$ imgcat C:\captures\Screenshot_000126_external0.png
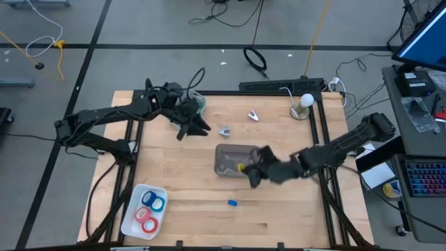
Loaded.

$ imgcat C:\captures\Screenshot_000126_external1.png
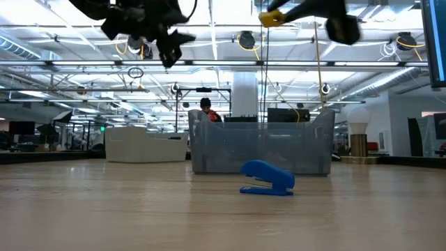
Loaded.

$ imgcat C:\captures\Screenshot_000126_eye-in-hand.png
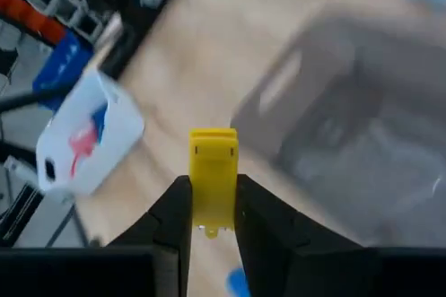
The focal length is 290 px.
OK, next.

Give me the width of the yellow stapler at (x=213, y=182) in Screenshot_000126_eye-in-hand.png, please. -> 15 mm.
